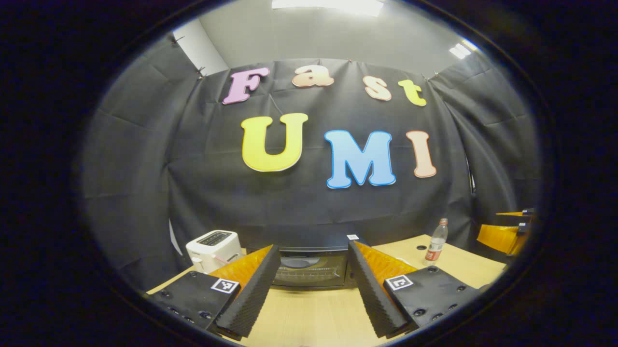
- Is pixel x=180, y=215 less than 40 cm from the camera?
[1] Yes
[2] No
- [2] No
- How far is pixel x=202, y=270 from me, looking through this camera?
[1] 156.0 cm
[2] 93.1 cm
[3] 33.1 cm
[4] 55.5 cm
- [3] 33.1 cm
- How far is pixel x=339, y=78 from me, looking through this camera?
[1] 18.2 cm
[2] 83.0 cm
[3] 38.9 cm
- [2] 83.0 cm
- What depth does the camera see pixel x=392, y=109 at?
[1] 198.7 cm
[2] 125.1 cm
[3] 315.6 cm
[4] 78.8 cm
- [4] 78.8 cm
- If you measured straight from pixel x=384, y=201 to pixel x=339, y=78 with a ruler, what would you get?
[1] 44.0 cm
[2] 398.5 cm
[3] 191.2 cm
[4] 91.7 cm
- [4] 91.7 cm
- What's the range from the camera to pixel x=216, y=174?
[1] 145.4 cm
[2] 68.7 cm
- [2] 68.7 cm
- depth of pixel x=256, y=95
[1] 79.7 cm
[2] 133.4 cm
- [1] 79.7 cm
